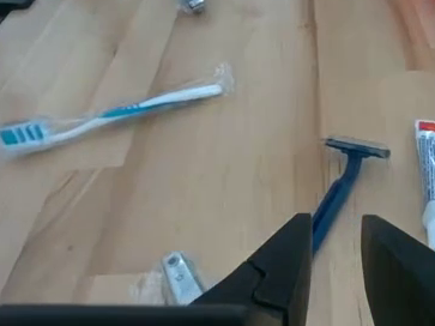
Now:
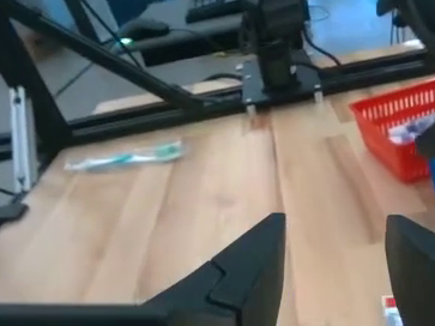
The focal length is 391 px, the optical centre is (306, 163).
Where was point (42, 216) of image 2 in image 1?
[51, 8]
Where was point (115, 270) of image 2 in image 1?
[130, 66]
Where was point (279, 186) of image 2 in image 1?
[313, 1]
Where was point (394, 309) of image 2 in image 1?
[428, 132]
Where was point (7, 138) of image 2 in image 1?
out of view
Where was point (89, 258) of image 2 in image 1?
[102, 52]
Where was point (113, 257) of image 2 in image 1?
[128, 53]
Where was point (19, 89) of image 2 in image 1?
out of view
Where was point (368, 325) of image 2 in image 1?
[398, 140]
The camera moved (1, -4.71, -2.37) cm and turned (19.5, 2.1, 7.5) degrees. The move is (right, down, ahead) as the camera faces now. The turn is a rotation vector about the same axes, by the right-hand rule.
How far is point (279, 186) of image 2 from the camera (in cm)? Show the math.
In image 1: (313, 1)
Lens distortion: small
Without the rotation = (313, 1) rotated by (-19.5, -2.1, -7.5) degrees = (287, 143)
Shift in y = 143 − 186 = -43 px
Pixels from centre = 143 − 163 = -20 px
Depth = (focal length × move down − pixels from centre × move ahead) / shift = (391 × (-4.71) − (-20) × (-2.37)) / (-43) = (-1841.61 − 47.4) / (-43) = -1889.01 / (-43) = 43.9 cm
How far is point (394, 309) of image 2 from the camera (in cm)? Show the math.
In image 1: (428, 132)
Lens distortion: small
Without the rotation = (428, 132) rotated by (-19.5, -2.1, -7.5) degrees = (419, 251)
Shift in y = 251 − 309 = -58 px
Pixels from centre = 251 − 163 = 88 px
Depth = (focal length × move down − pixels from centre × move ahead) / shift = (391 × (-4.71) − 88 × (-2.37)) / (-58) = (-1841.61 − (-208.56)) / (-58) = -1633.05 / (-58) = 28.2 cm
